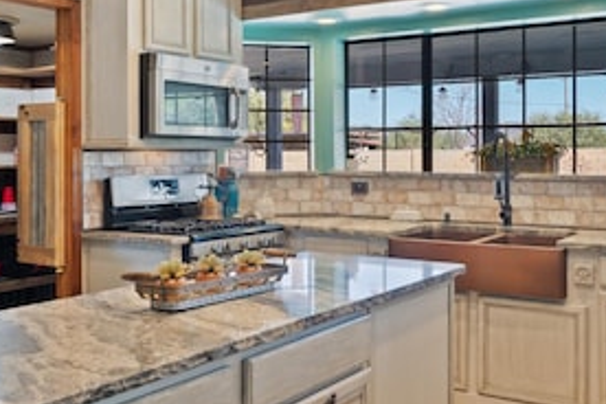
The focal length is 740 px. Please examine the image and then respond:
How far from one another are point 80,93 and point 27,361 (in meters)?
2.79

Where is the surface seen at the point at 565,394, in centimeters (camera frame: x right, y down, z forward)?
(120, 87, 345)

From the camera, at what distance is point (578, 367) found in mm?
3410

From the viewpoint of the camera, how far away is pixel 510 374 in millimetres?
3577

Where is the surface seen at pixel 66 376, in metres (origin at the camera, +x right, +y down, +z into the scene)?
(-0.44, 0.32, 1.41)

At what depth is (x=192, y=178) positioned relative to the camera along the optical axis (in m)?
4.67

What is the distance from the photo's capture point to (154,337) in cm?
169

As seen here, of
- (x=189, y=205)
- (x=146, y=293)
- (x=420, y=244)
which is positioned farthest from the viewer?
(x=189, y=205)

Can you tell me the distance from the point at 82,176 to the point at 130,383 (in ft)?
9.48

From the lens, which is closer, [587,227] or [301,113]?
[587,227]

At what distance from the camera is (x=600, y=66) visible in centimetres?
407

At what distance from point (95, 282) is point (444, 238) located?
6.34 ft

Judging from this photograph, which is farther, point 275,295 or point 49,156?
point 49,156

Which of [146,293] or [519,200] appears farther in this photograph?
[519,200]

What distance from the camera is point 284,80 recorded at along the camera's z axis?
16.3 ft

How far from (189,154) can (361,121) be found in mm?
1141

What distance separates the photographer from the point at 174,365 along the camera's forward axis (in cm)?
150

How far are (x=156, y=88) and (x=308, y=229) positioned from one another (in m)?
1.14

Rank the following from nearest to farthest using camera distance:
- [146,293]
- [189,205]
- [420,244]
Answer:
[146,293]
[420,244]
[189,205]

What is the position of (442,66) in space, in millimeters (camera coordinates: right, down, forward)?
(873, -850, 4582)

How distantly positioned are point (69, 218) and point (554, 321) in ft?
8.33

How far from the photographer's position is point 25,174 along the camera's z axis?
13.5ft

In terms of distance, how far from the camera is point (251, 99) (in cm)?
498
